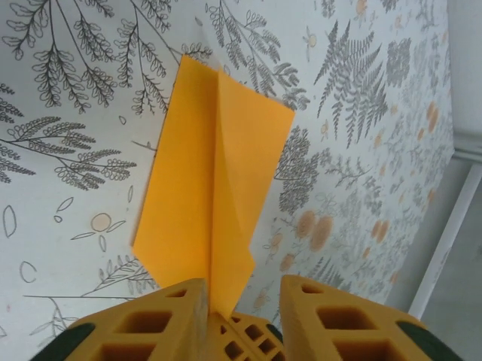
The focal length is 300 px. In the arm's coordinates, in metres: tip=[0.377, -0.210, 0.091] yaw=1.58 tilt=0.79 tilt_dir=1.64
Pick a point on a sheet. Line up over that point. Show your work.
Sheet: pixel (360, 67)
Going straight down, the gripper lands at: (128, 208)
Gap right in the picture ≈ 0.226 m
Gap up in the picture ≈ 0.056 m
Picture right, in the arm's axes = (cos(yaw), sin(yaw)) = (cos(1.58), sin(1.58)) = (-0.009, 1.000)
Picture up, in the arm's axes = (-sin(yaw), cos(yaw)) = (-1.000, -0.009)
Move = gap right * picture right + gap up * picture up = 0.226 * (-0.009, 1.000) + 0.056 * (-1.000, -0.009) = (-0.058, 0.225) m
Goal = tip + move = (0.377, -0.210) + (-0.058, 0.225) = (0.319, 0.015) m
Distance to move = sqrt((-0.058)^2 + 0.225^2) = 0.232 m
Lined up before moving (within 0.02 m)? 0.232 >= 0.02, so no
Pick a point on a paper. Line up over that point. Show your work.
Paper: pixel (224, 133)
Going straight down, the gripper lands at: (128, 208)
Gap right in the picture ≈ 0.063 m
Gap up in the picture ≈ 0.025 m
Picture right, in the arm's axes = (cos(yaw), sin(yaw)) = (cos(1.58), sin(1.58)) = (-0.009, 1.000)
Picture up, in the arm's axes = (-sin(yaw), cos(yaw)) = (-1.000, -0.009)
Move = gap right * picture right + gap up * picture up = 0.063 * (-0.009, 1.000) + 0.025 * (-1.000, -0.009) = (-0.026, 0.063) m
Goal = tip + move = (0.377, -0.210) + (-0.026, 0.063) = (0.351, -0.147) m
Distance to move = sqrt((-0.026)^2 + 0.063^2) = 0.068 m
Lined up before moving (within 0.02 m)? 0.068 >= 0.02, so no
